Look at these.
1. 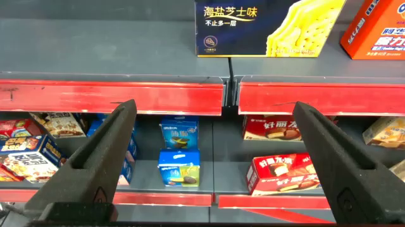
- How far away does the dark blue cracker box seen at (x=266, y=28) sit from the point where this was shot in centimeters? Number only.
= 24.4
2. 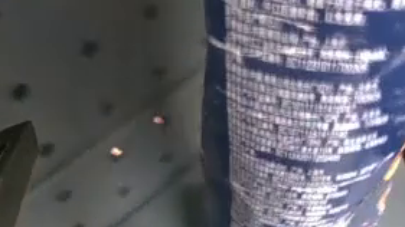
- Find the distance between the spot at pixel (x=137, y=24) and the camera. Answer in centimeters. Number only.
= 15.6
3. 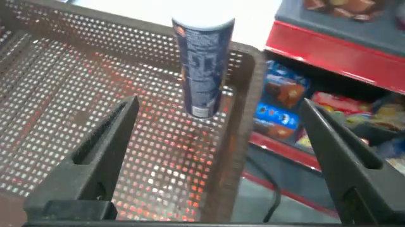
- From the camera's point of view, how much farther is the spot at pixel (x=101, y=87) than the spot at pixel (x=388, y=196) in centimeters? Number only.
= 31.4
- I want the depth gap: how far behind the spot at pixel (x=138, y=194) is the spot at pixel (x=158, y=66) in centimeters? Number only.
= 8.9
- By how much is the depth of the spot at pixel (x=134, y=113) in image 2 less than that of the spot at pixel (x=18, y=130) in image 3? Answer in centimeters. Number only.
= 17.6
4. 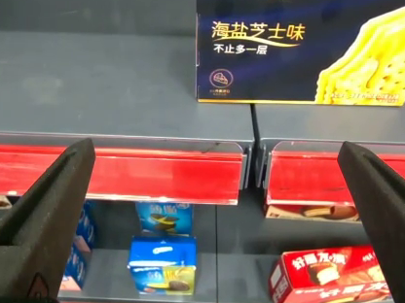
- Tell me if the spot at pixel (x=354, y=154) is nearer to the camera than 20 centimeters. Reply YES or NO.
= YES.
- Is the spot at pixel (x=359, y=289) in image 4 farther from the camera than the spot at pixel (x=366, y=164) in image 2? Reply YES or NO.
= YES.
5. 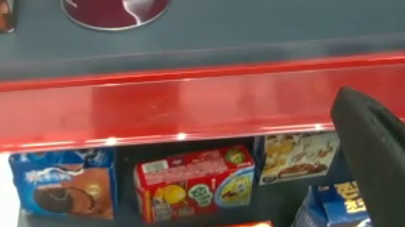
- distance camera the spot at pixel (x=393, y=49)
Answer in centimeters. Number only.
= 25.8
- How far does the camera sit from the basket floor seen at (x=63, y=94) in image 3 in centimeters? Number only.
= 37.8
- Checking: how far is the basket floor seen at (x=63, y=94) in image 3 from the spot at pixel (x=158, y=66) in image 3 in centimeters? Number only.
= 18.0
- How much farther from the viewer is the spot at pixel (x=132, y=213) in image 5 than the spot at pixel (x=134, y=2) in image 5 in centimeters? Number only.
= 39.1
